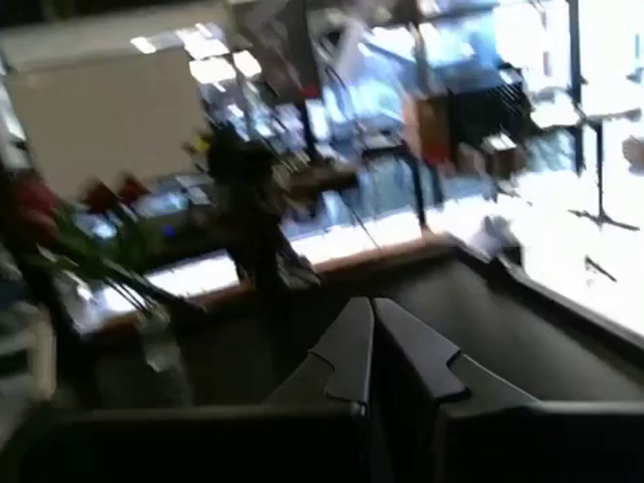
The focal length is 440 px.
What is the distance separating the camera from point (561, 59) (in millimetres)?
4185

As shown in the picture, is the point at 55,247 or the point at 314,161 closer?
the point at 55,247

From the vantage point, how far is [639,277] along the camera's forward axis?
2.333 m

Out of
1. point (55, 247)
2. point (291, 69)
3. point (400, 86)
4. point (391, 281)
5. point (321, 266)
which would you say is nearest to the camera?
point (55, 247)

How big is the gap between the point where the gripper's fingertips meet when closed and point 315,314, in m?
0.633

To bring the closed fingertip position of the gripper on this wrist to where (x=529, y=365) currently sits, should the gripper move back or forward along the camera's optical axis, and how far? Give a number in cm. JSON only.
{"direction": "forward", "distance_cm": 38.0}

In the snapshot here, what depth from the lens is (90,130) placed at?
306.0 centimetres

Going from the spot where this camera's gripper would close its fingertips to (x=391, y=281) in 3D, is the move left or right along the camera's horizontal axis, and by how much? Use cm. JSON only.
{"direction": "right", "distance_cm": 11.3}

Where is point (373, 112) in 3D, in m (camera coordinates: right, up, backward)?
(0.472, 1.172, -3.942)

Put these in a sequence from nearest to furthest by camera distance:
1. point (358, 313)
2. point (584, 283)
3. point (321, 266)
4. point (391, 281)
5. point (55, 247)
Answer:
point (358, 313) < point (55, 247) < point (391, 281) < point (321, 266) < point (584, 283)

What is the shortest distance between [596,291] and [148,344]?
93.55 inches

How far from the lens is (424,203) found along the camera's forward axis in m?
2.926

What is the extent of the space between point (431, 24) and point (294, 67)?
314.1 centimetres

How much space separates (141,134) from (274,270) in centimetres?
277.7

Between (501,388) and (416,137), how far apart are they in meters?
2.637

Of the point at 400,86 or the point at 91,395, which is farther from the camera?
the point at 400,86

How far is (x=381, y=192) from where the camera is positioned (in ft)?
11.809

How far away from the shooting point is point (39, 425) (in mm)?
585

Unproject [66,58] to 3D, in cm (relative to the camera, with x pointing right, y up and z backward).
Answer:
(-176.4, 126.5, -305.5)

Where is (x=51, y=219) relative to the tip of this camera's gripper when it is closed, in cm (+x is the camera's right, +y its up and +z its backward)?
(-30.5, 4.2, -36.8)

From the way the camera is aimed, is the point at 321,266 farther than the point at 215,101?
No

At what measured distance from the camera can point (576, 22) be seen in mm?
4003

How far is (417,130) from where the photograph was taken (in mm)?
2517

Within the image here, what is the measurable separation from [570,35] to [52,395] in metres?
4.898

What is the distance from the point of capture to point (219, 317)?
2.593ft

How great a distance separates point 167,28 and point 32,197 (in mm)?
3474

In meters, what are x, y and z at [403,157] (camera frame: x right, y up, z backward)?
(0.524, 0.537, -2.787)
